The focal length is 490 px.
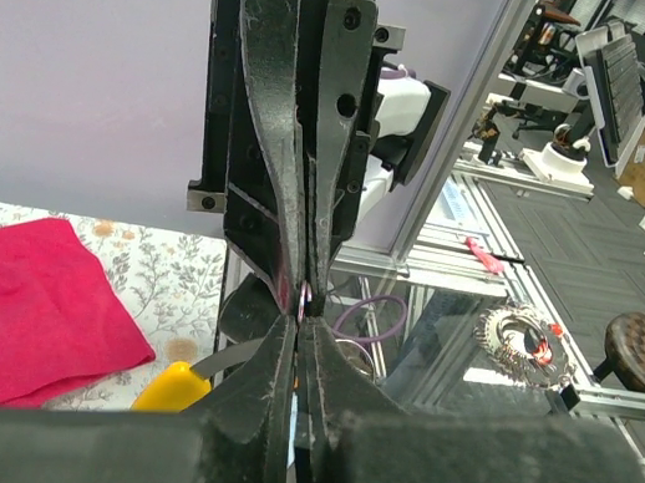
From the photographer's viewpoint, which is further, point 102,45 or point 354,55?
point 102,45

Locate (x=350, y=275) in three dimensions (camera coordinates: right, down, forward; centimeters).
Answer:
(4.7, 5.8, 81.7)

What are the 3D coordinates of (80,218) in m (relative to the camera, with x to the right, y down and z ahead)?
(-0.374, -0.036, 0.735)

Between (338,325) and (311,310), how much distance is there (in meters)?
0.57

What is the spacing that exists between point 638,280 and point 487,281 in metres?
2.55

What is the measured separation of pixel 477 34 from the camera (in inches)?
26.63

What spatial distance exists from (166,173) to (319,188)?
66.2 cm

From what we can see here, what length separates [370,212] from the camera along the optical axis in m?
0.83

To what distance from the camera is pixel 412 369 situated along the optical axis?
68.0cm

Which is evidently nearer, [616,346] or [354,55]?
[354,55]

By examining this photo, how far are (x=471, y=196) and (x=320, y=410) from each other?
3.814 ft

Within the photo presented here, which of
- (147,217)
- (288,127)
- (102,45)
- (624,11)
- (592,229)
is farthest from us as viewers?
(624,11)

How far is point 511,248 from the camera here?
3.376 ft

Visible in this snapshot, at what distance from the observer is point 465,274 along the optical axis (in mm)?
906

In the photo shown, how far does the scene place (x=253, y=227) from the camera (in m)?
0.21

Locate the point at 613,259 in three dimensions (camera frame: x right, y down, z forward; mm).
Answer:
(1798, 114, 3026)

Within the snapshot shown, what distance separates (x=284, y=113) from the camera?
173mm

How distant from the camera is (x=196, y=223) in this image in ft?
2.74

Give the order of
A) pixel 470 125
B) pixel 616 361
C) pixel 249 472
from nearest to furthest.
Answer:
pixel 249 472 < pixel 470 125 < pixel 616 361

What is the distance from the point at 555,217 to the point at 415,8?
3028 mm

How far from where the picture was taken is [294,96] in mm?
177

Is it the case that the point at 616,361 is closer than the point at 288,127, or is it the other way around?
the point at 288,127

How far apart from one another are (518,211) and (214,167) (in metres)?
3.29
